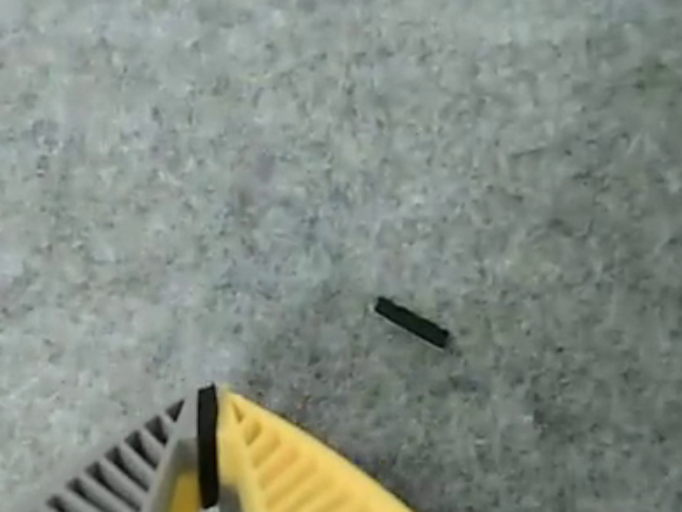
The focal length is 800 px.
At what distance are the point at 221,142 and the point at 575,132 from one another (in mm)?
57

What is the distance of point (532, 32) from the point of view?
0.442 feet

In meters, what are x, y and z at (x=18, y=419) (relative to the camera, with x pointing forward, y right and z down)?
(0.130, -0.055, 0.028)

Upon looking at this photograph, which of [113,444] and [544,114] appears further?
[544,114]

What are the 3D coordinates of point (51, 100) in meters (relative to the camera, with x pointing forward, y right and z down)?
(0.136, -0.051, -0.027)

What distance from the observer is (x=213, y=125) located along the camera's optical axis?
5.30 inches

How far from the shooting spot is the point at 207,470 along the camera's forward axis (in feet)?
0.382

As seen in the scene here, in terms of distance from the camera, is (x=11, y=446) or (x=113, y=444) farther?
(x=11, y=446)

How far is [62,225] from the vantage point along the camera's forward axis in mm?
134

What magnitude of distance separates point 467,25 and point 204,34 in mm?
44

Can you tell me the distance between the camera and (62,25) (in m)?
0.138

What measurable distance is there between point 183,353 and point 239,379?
0.011 metres

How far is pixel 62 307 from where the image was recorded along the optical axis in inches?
5.20

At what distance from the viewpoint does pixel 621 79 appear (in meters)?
0.134

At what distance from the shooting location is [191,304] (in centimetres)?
13.1

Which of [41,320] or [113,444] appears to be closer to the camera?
[113,444]

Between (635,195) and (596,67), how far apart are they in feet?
0.070

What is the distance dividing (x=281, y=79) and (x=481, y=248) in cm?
4.3

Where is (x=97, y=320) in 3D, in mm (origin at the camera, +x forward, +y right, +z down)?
(132, -42, 11)

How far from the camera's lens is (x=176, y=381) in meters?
0.130
